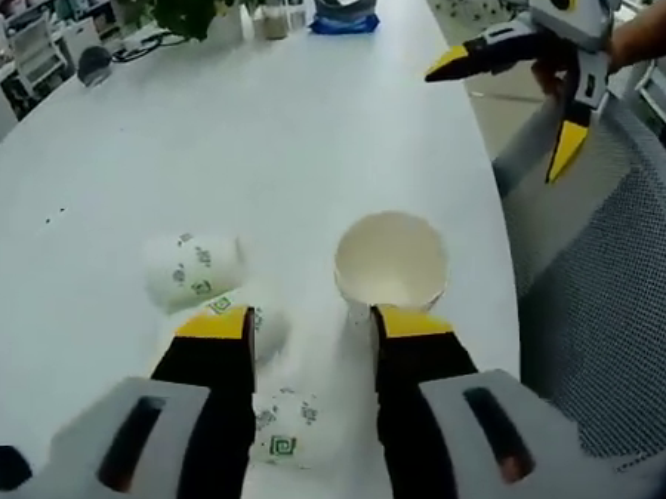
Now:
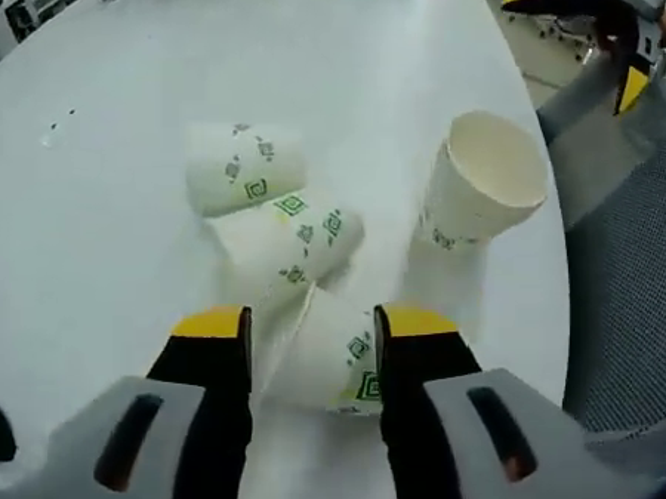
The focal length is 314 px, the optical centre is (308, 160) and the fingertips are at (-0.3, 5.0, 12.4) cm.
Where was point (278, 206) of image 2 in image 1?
[211, 307]
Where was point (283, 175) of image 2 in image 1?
[221, 277]
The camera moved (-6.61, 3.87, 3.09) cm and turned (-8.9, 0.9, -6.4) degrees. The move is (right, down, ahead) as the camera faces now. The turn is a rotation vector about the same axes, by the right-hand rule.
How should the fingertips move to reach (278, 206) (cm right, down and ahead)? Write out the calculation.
Same point in image 1: (211, 307)
Lens distortion: too large to triangulate
Estimated depth ≈ 18.3 cm
Right of the camera = (x − centre x) × depth ÷ focal length = (278 − 308) × 18.3 ÷ 314 = -1.7 cm
Down from the camera = (y − centre y) × depth ÷ focal length = (206 − 160) × 18.3 ÷ 314 = 2.7 cm
From the fingertips = (right, down, depth) − fingertips = (-1.7, 2.7, 18.3) − (-0.3, 5.0, 12.4) = (-1.4, -2.3, 5.9) cm
If I closed now, would that point be between the fingertips? no
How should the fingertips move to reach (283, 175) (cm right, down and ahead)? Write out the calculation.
Same point in image 1: (221, 277)
Lens distortion: too large to triangulate
Estimated depth ≈ 22.0 cm
Right of the camera = (x − centre x) × depth ÷ focal length = (283 − 308) × 22.0 ÷ 314 = -1.8 cm
Down from the camera = (y − centre y) × depth ÷ focal length = (175 − 160) × 22.0 ÷ 314 = 1.1 cm
From the fingertips = (right, down, depth) − fingertips = (-1.8, 1.1, 22.0) − (-0.3, 5.0, 12.4) = (-1.5, -3.9, 9.6) cm
If I closed now, would that point be between the fingertips? no
